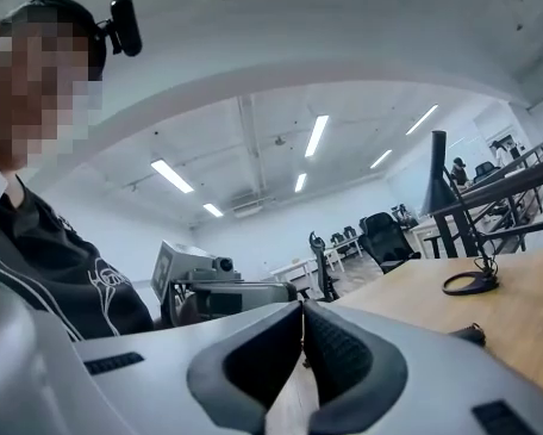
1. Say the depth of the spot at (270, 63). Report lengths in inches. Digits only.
35.6
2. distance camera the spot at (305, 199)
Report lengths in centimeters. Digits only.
554.7
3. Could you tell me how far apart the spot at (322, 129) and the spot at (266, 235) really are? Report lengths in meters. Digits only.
3.518
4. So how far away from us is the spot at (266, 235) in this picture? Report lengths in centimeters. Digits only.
547.8
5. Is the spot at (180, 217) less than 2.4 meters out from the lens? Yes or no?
no
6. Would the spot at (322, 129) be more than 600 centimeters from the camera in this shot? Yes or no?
no
